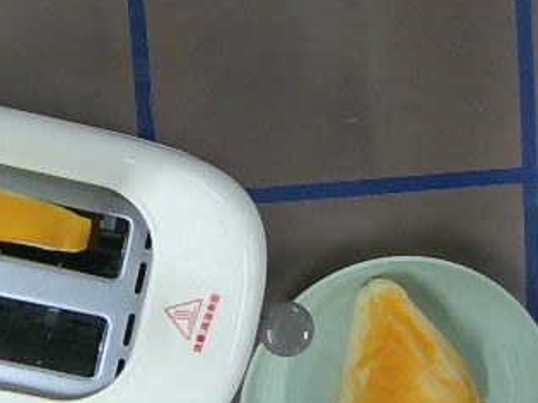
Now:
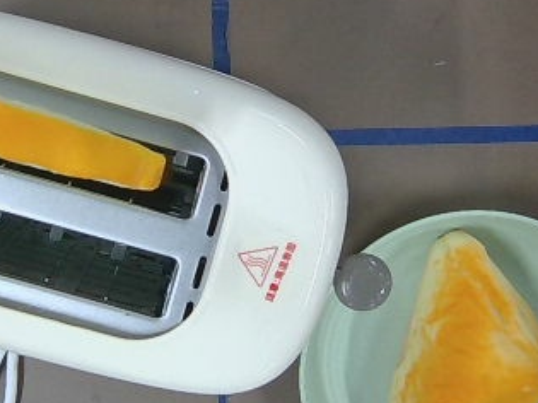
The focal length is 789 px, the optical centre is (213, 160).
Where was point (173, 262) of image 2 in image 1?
[103, 321]
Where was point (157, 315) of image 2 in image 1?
[91, 374]
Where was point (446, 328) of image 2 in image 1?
[375, 372]
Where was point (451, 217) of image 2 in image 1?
[373, 264]
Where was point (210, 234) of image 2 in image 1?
[138, 292]
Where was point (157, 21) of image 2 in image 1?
[82, 94]
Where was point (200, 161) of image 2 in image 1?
[125, 222]
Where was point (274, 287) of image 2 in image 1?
[201, 338]
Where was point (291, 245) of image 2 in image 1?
[214, 296]
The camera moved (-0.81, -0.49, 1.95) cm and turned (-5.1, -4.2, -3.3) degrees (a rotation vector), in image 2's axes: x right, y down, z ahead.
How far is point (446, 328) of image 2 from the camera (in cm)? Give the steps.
In image 1: (375, 372)
Lens distortion: small
Without the rotation = (375, 372) rotated by (5.1, 4.2, 3.3) degrees = (422, 312)
Disparity in x = 422 − 446 = -24 px
Pixels from centre = 422 − 213 = 209 px
Depth = (focal length × move right − pixels from centre × move ahead) / disparity = (789 × (-0.81) − 209 × 1.95) / (-24) = (-639.09 − 407.55) / (-24) = -1046.64 / (-24) = 43.6 cm
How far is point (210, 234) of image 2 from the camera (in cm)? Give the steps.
In image 1: (138, 292)
Lens distortion: small
Without the rotation = (138, 292) rotated by (5.1, 4.2, 3.3) degrees = (191, 217)
Disparity in x = 191 − 210 = -19 px
Pixels from centre = 191 − 213 = -22 px
Depth = (focal length × move right − pixels from centre × move ahead) / disparity = (789 × (-0.81) − (-22) × 1.95) / (-19) = (-639.09 − (-42.9)) / (-19) = -596.19 / (-19) = 31.4 cm
